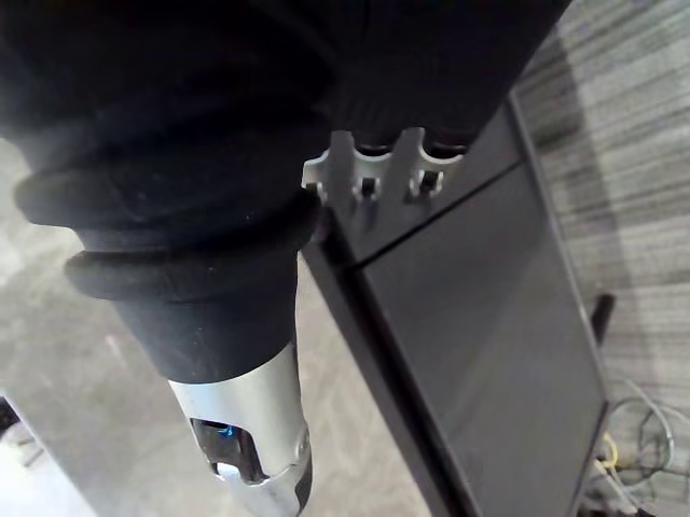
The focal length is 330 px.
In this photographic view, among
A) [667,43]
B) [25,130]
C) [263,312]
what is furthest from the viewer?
[667,43]

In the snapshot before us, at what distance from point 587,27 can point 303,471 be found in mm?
614

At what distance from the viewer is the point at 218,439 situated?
7.6 centimetres

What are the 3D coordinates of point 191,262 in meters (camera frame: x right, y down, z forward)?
(-0.024, -0.002, 0.054)

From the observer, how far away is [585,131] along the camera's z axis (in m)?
0.481

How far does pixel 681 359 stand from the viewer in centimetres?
54.1

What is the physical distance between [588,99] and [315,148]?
0.585 meters

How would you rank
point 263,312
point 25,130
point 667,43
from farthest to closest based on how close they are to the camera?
point 667,43 → point 263,312 → point 25,130

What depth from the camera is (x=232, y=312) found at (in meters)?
0.062

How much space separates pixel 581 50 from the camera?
0.442 metres

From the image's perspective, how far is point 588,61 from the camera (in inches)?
17.47

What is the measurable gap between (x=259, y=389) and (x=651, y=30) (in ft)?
1.997

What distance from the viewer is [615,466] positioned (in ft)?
2.301

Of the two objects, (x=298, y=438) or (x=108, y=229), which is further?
(x=298, y=438)

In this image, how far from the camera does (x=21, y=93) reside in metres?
0.039

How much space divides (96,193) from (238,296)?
0.027m

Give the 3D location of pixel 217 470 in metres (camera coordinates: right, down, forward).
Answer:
(-0.029, 0.049, 0.081)

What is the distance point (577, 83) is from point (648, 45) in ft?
0.273

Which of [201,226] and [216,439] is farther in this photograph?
[216,439]

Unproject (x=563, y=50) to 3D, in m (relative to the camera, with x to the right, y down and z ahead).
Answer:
(0.321, -0.313, 0.456)

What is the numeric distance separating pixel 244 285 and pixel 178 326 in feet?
0.049

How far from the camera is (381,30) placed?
0.189 feet

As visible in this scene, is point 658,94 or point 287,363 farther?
point 658,94
